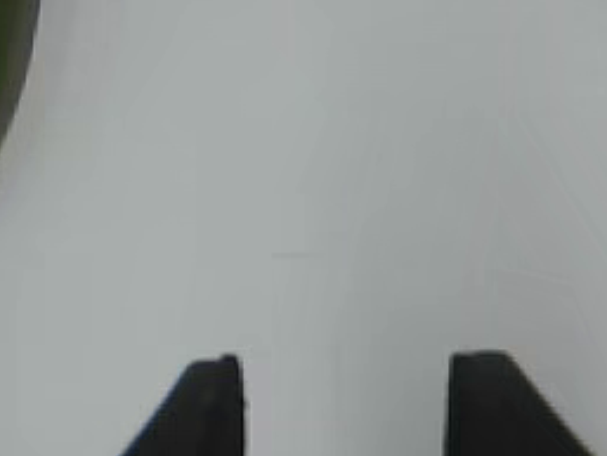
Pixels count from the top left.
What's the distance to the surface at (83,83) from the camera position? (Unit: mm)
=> 443 mm.
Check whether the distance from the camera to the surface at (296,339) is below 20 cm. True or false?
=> False.
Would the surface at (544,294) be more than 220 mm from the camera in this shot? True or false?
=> True.
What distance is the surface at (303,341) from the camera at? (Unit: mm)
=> 378 mm.
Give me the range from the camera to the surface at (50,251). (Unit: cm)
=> 40.3 cm.
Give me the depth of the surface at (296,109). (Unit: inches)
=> 16.9 in.
